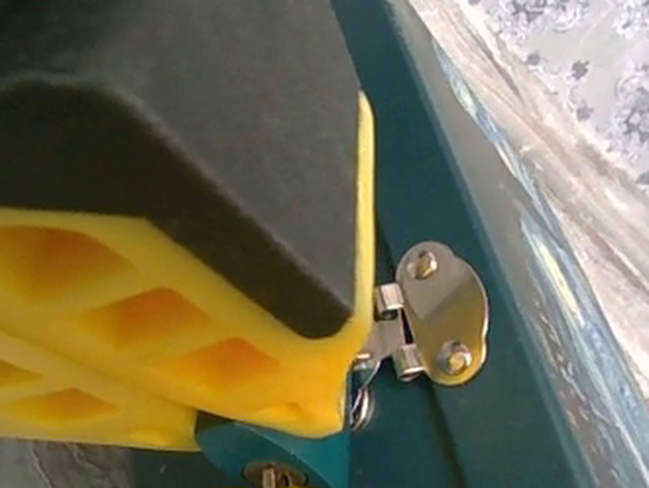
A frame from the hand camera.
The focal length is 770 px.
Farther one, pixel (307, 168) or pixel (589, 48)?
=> Pixel (589, 48) is the farther one.
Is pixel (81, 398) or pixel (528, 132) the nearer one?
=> Going with pixel (81, 398).
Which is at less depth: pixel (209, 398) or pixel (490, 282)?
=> Going with pixel (209, 398).
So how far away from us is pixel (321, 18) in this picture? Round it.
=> Pixel (321, 18) sits about 8 cm away.
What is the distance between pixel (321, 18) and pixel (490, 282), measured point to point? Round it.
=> Straight line: 5 cm.
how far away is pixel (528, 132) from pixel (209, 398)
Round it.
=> Roughly 42 cm.
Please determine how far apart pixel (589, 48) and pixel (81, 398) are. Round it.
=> About 54 cm.
